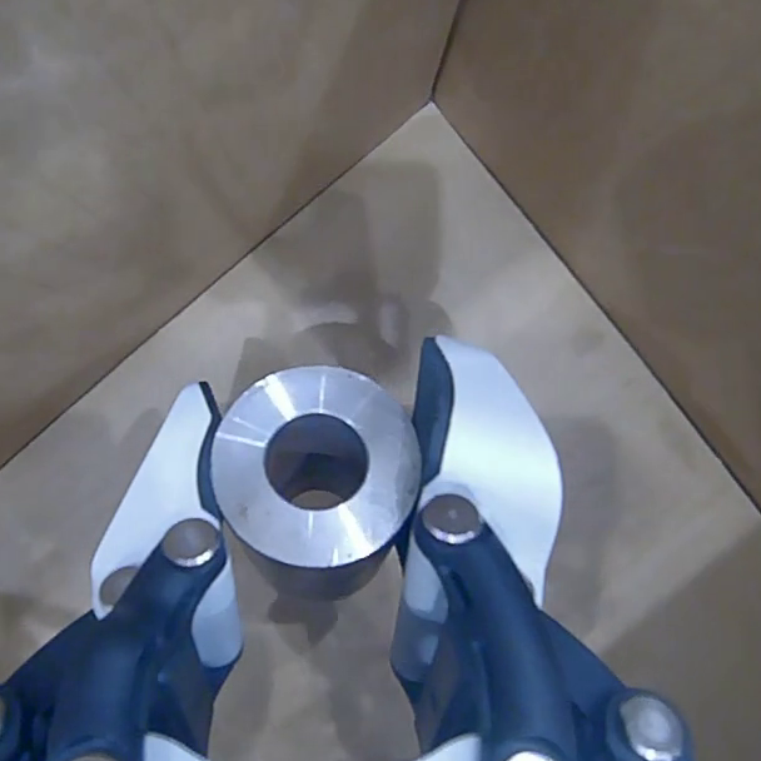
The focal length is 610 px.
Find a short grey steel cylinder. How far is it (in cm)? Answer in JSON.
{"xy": [316, 454], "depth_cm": 11.8}
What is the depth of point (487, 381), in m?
0.107
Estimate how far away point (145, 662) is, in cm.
7.5
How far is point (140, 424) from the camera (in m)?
0.187
